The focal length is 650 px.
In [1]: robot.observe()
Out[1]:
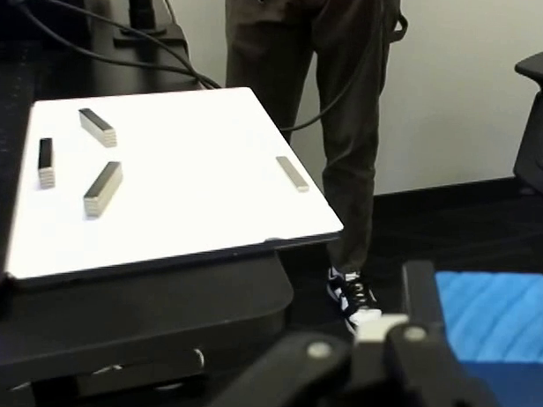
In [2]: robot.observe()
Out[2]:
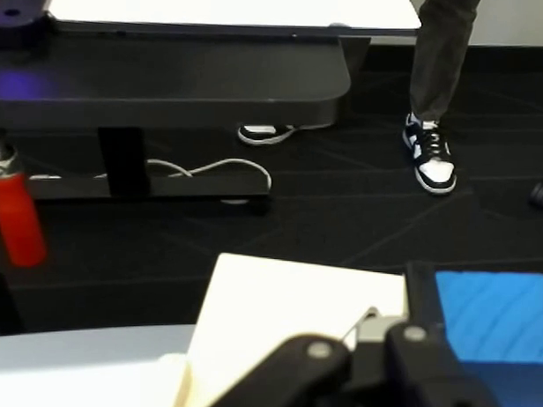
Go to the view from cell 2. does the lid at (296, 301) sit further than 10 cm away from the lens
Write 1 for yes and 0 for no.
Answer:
1
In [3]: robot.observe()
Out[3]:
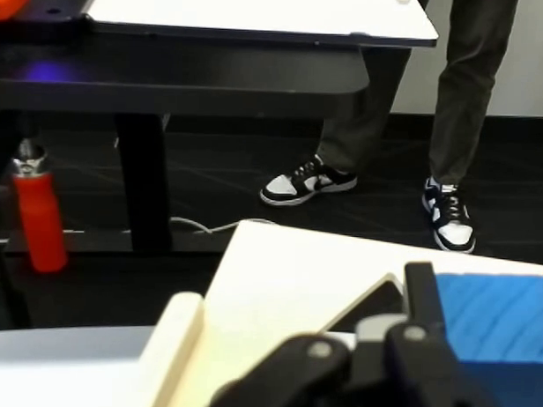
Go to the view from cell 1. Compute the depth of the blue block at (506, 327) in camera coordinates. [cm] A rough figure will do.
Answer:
The image puts the blue block at (506, 327) at a depth of 14 cm.
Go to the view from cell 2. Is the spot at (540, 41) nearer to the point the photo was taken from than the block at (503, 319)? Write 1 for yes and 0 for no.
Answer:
0
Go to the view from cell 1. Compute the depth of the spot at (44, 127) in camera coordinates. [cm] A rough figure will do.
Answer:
The image puts the spot at (44, 127) at a depth of 57 cm.
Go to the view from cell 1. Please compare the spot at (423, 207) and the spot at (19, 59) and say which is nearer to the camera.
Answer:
Of the two, the spot at (423, 207) and the spot at (19, 59), the one nearest the camera is the spot at (19, 59).
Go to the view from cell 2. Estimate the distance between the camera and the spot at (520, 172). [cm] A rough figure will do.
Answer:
In camera coordinates, the spot at (520, 172) has a depth of 170 cm.
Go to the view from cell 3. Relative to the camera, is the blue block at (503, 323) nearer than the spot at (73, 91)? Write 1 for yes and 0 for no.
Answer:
1
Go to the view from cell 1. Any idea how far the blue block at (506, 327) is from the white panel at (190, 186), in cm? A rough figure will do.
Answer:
The straight-line distance between the blue block at (506, 327) and the white panel at (190, 186) is 36 cm.
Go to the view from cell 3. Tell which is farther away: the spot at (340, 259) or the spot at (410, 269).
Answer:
Between the spot at (340, 259) and the spot at (410, 269), the object deeper in the scene is the spot at (340, 259).
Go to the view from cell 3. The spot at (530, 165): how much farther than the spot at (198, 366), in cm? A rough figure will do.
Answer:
Along the depth axis, the spot at (530, 165) lies beyond the spot at (198, 366) by 180 cm.
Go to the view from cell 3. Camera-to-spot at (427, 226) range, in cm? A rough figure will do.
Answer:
Looking through the camera, the spot at (427, 226) is about 171 cm away.
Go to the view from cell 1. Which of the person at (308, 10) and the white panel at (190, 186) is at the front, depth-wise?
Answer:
Comparing how far the person at (308, 10) and the white panel at (190, 186) are from the camera, the nearer is the white panel.
